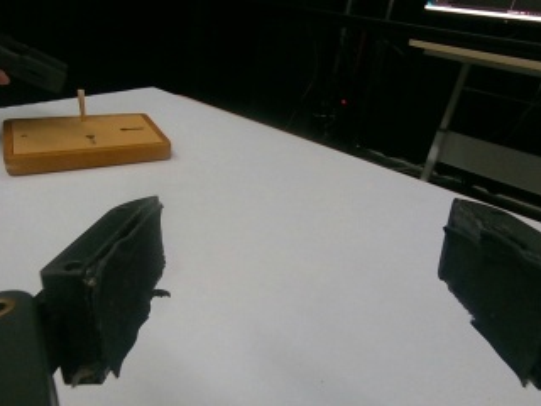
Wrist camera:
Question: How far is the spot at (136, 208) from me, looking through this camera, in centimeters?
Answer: The spot at (136, 208) lies at roughly 8.8 cm from the camera.

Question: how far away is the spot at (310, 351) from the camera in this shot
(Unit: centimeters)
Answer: From where the picture was taken, the spot at (310, 351) is about 23.3 cm away.

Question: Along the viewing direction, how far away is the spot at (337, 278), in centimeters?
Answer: The distance from the camera to the spot at (337, 278) is 29.9 cm.

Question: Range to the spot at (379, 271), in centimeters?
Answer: Along the camera's viewing axis, the spot at (379, 271) is 31.4 cm out.

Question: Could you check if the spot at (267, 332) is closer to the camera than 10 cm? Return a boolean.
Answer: False

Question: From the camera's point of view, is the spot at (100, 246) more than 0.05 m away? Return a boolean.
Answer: True

